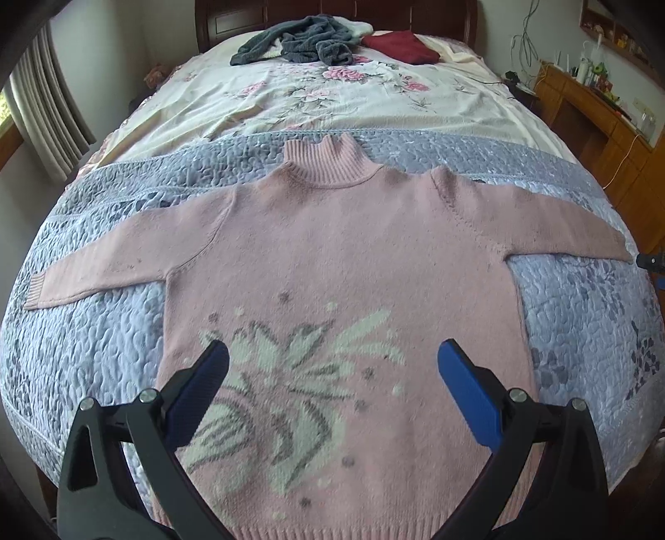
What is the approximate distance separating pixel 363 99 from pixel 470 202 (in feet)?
1.477

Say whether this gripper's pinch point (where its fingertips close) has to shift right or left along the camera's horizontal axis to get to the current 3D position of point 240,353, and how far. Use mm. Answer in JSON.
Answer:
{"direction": "left", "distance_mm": 95}

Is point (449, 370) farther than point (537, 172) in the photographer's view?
No

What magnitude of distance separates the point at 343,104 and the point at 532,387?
0.695 meters

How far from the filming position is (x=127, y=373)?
0.214 m

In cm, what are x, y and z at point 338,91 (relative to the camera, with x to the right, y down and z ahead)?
(1.1, -52.8, 60.7)

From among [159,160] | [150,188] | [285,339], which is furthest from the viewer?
[159,160]

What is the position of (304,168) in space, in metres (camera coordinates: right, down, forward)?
(-0.050, -0.173, 0.399)

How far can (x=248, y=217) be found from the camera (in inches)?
14.00

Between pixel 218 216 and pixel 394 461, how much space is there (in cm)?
38.7

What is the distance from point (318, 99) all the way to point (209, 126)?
0.300m

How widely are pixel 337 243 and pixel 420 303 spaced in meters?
0.129

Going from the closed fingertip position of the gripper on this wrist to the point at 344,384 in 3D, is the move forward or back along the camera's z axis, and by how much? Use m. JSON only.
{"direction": "forward", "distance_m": 0.097}

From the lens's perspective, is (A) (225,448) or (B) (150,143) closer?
(A) (225,448)

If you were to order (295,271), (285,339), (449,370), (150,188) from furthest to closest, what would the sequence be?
(150,188) > (295,271) > (285,339) > (449,370)

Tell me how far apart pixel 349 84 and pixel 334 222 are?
58.7cm

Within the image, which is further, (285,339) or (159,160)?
(159,160)

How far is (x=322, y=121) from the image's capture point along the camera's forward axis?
0.482 m

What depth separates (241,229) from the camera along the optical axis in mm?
342

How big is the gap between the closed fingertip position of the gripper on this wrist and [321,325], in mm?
136

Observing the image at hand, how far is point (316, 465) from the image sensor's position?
0.185 metres

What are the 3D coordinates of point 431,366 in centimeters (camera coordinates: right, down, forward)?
(9.9, 9.4, 23.3)

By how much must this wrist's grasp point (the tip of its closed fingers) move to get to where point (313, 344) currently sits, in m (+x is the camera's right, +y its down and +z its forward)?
(-0.021, 0.037, 0.121)

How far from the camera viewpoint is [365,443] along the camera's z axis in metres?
0.195

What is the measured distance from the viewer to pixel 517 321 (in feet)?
0.783

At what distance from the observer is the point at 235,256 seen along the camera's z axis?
1.032ft

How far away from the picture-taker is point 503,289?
0.263m
